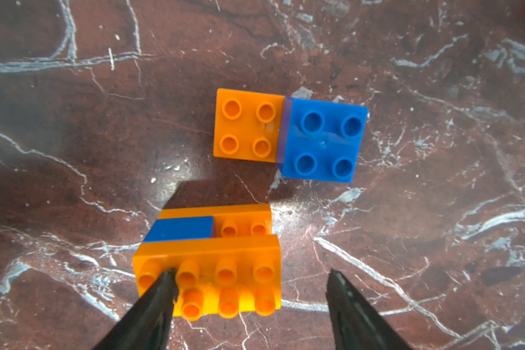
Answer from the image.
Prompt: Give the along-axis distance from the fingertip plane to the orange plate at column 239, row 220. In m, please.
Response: 0.031 metres.

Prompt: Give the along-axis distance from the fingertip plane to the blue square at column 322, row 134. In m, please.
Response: 0.024 metres.

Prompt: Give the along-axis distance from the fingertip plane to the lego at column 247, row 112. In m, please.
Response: 0.042 metres.

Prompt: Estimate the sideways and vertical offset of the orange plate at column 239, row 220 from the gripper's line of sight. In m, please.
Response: 0.007 metres left, 0.005 metres up.

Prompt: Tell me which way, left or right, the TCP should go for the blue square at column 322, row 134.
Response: Right.

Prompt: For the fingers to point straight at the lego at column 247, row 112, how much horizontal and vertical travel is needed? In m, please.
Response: 0.002 metres left, 0.058 metres up.

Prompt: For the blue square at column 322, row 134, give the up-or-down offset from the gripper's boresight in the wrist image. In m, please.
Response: 0.054 metres up.

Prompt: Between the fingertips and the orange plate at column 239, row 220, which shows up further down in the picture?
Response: The fingertips.

